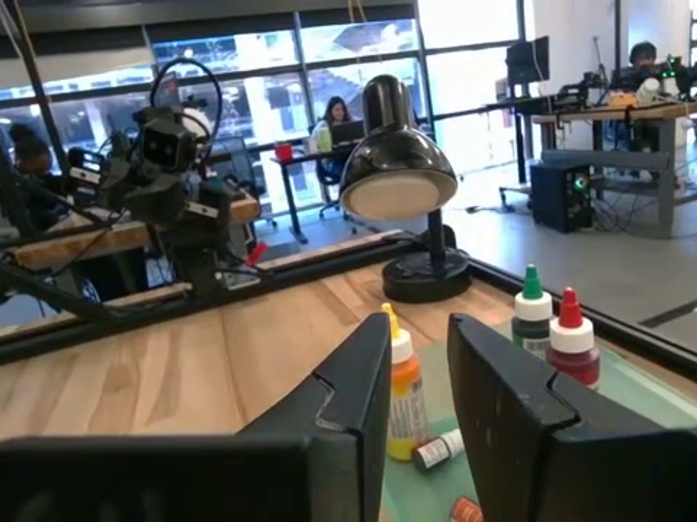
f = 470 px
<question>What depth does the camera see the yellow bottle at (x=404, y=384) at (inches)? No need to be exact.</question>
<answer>13in.</answer>
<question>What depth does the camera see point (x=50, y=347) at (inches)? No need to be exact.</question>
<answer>27in.</answer>
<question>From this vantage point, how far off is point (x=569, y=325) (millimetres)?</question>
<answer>297mm.</answer>
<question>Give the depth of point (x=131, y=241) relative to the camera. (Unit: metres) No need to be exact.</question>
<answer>1.50m.</answer>
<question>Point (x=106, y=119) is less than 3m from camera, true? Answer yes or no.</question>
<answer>No.</answer>
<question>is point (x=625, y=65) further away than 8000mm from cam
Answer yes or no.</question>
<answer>No.</answer>
